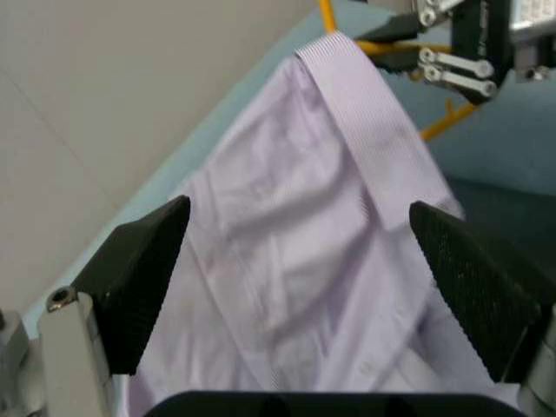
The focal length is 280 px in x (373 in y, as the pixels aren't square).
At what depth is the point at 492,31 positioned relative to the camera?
227 mm

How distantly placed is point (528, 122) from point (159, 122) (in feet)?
2.373

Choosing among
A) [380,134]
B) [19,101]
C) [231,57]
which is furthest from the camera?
[231,57]

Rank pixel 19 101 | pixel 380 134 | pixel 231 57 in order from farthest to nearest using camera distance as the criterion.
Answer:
1. pixel 231 57
2. pixel 19 101
3. pixel 380 134

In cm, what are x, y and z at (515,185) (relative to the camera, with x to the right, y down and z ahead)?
(48.3, -3.6, 56.0)

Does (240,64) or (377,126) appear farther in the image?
(240,64)

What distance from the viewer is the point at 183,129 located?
66.6 cm

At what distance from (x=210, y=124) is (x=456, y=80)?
0.490 meters

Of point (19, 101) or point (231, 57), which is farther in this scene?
point (231, 57)

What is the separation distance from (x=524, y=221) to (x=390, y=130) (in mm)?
475

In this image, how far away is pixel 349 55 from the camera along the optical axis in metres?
0.234

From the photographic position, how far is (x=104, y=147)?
58.1cm

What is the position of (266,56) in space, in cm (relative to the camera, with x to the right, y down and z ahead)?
(-2.2, -28.3, 68.9)

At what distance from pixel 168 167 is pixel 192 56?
202 mm

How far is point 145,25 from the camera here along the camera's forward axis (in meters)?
0.572

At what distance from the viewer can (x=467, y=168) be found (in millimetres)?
626

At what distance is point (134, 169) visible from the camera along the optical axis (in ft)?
2.050

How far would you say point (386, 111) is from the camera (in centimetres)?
22.1

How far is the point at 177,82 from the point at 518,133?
687mm

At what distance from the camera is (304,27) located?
0.705 m

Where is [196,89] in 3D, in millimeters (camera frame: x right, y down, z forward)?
(-185, -212, 662)
